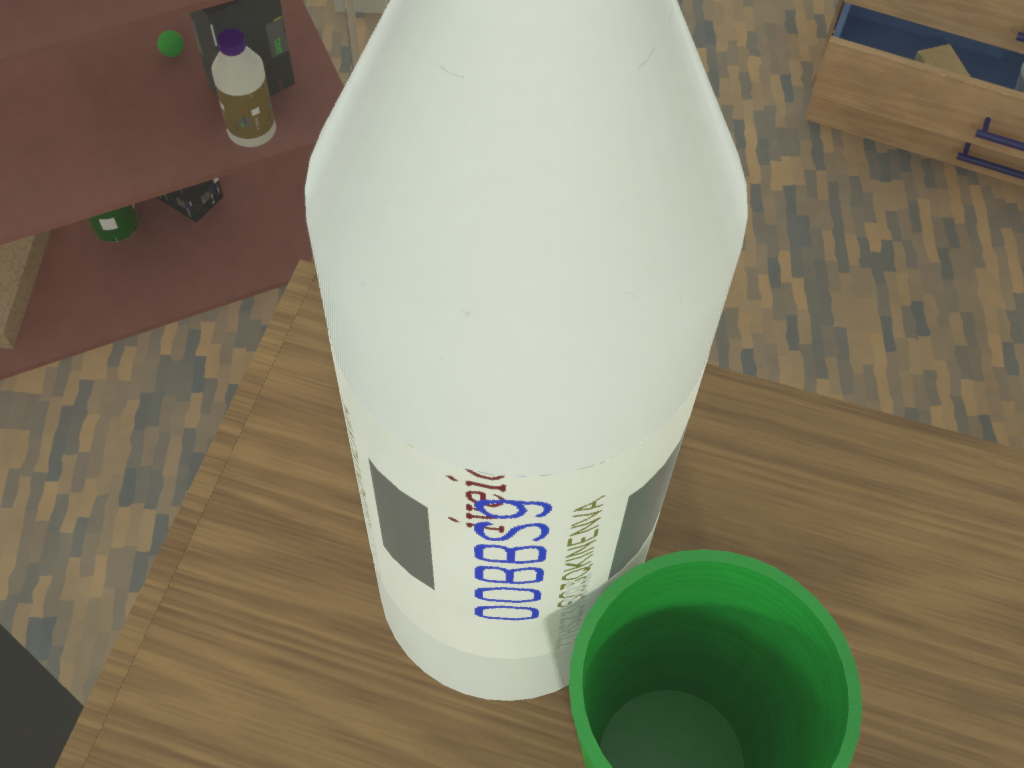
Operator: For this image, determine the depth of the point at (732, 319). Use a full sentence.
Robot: The estimated depth of the point at (732, 319) from the camera is 69.4 inches.
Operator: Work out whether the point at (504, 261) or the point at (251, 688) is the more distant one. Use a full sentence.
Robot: Given the point at (504, 261) and the point at (251, 688), the farther one from the lens is the point at (251, 688).
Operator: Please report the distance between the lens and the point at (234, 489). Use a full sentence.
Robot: The distance between the lens and the point at (234, 489) is 15.4 inches.
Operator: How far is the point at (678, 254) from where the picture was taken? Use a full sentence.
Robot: The camera sees the point at (678, 254) at a depth of 7.7 inches.
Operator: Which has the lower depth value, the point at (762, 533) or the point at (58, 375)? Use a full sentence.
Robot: Comparing the point at (762, 533) with the point at (58, 375), the nearer to the camera is the point at (762, 533).
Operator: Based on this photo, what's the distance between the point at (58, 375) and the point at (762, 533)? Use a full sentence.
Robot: Taking depth into account, the point at (58, 375) and the point at (762, 533) are 58.1 inches apart.
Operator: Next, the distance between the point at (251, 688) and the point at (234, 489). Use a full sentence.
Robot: The real-world distance between the point at (251, 688) and the point at (234, 489) is approximately 2.5 inches.
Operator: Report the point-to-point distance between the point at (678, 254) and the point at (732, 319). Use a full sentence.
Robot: In the real scene, the point at (678, 254) and the point at (732, 319) are separated by 62.7 inches, point to point.
